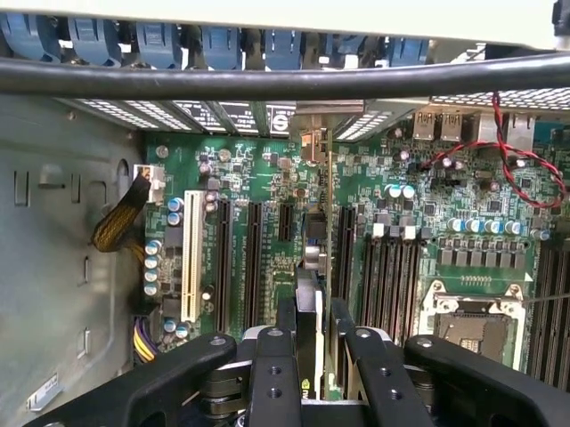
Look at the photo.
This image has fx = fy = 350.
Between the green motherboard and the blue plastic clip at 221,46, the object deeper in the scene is the green motherboard.
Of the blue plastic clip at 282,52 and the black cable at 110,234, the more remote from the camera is the black cable.
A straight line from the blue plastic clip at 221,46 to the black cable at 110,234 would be 10.8 cm long.
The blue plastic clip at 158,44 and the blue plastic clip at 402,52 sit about 7.6 cm from each other.
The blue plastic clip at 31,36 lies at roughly 10.7 cm from the camera.
